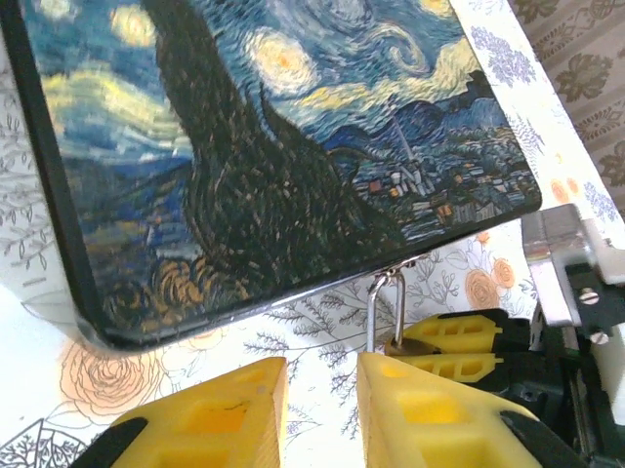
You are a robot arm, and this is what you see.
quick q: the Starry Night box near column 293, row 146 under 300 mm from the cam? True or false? True
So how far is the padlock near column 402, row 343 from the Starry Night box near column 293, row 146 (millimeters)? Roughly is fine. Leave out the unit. 136
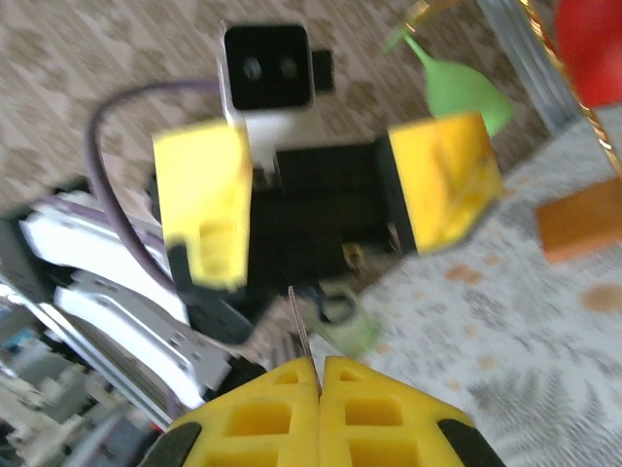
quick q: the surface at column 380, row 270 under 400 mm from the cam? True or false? False
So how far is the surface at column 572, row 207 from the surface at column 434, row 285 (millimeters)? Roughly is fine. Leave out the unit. 214
